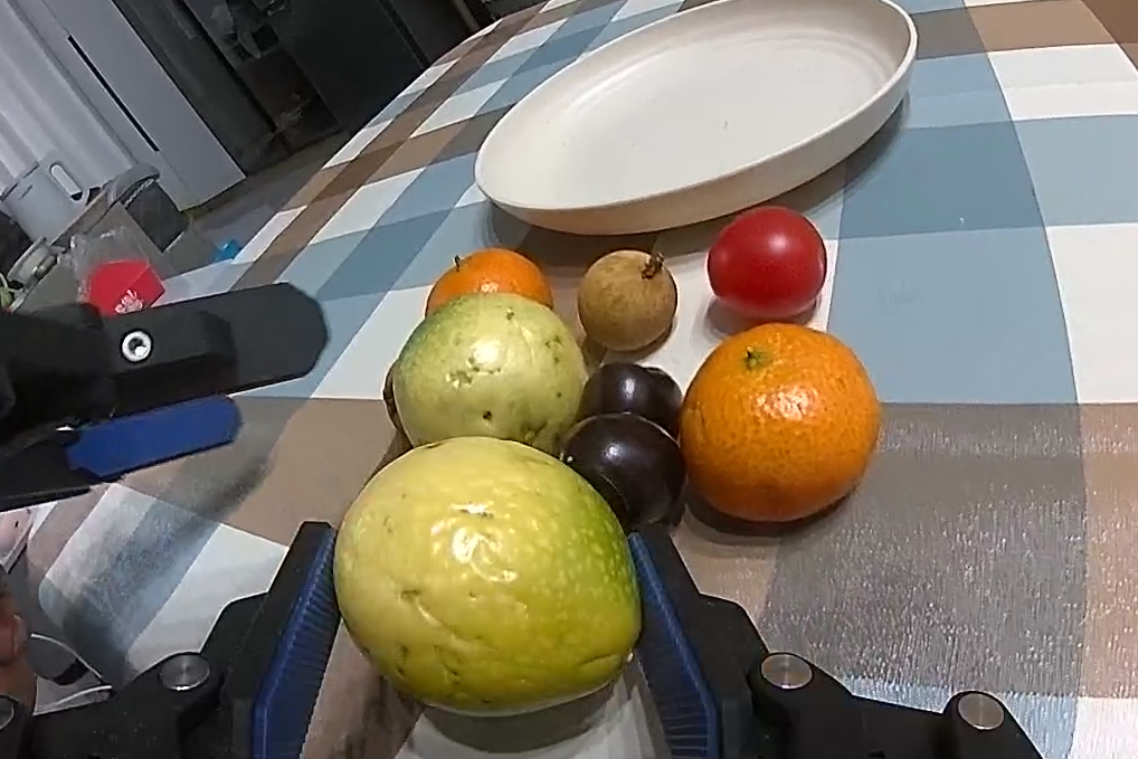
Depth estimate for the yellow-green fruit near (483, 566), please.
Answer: 9.7 centimetres
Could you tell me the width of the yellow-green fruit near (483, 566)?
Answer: 4.7 centimetres
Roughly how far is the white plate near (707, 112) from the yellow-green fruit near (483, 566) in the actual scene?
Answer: 25.0 centimetres
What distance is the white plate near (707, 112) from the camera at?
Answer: 27.6 centimetres
